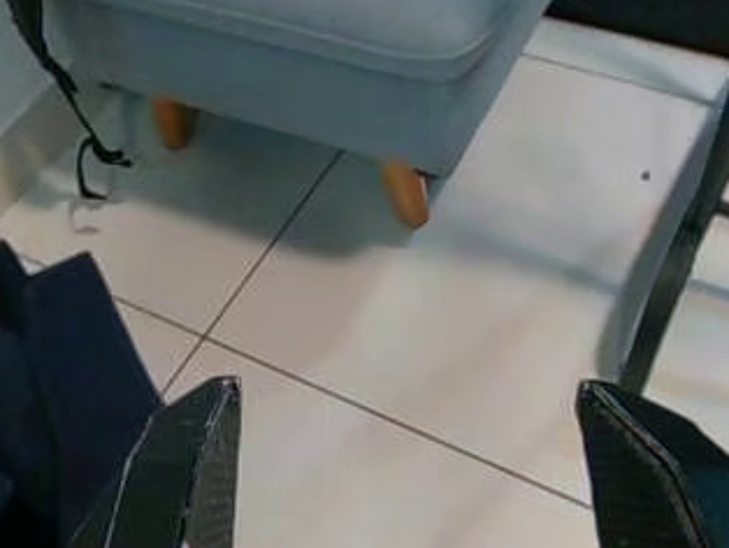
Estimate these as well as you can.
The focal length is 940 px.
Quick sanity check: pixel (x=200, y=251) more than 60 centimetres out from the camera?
Yes.
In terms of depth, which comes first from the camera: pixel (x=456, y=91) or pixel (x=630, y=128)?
Pixel (x=456, y=91).
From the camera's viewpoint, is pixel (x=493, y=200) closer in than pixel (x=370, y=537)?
No.
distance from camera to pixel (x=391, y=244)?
102.5 centimetres.
